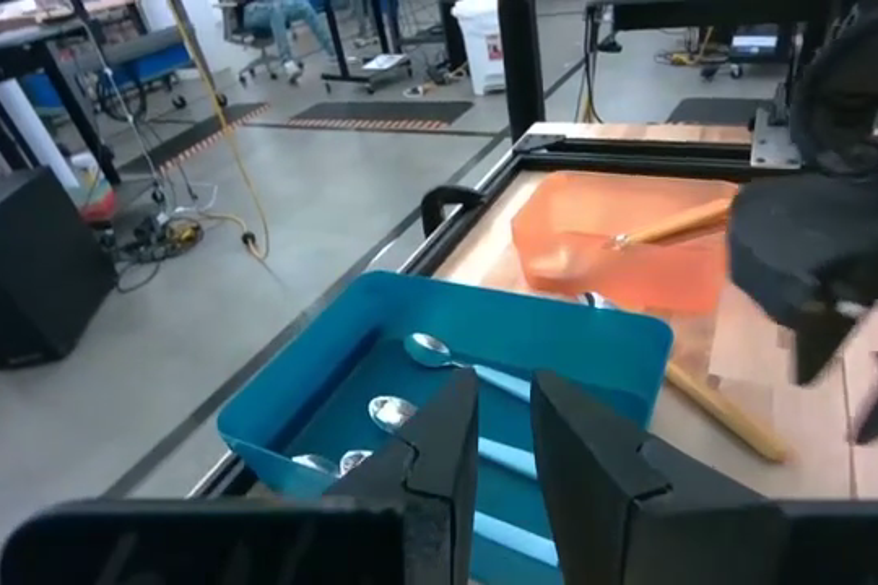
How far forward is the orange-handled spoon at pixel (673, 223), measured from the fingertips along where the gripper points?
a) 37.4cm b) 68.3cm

a)

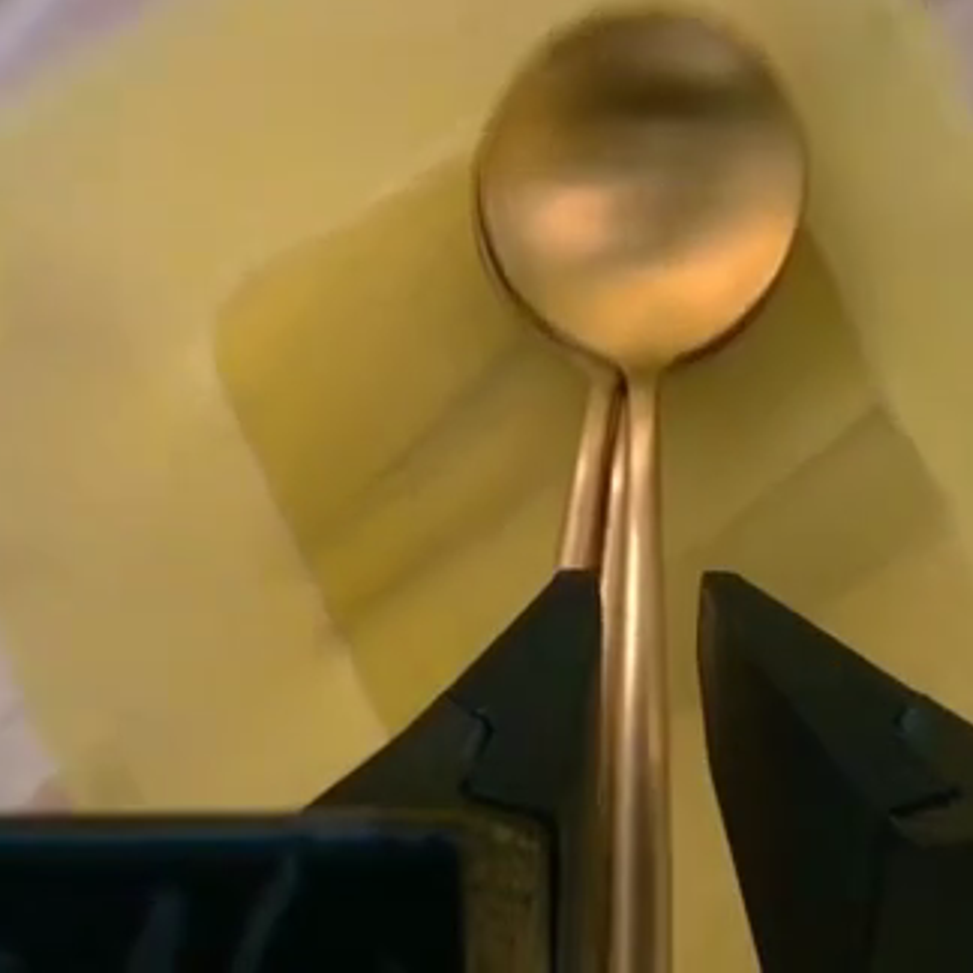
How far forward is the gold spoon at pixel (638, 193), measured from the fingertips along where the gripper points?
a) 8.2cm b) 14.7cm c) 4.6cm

c)

